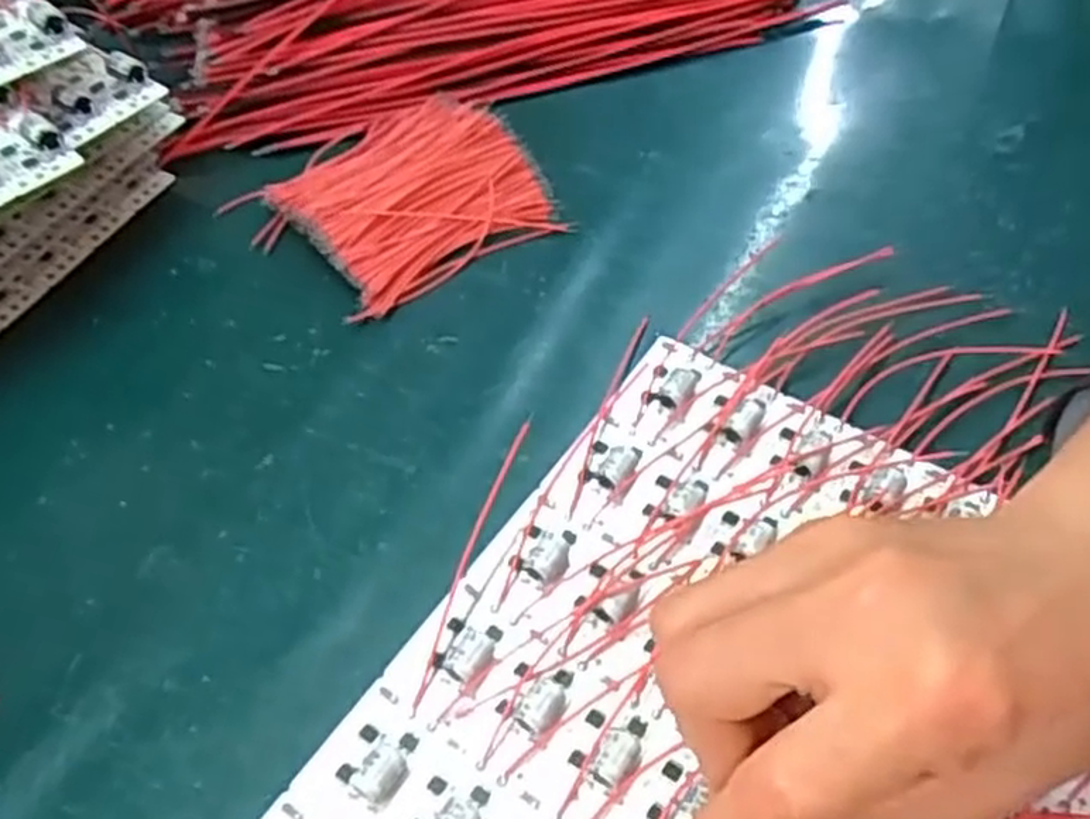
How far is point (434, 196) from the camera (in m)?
0.398
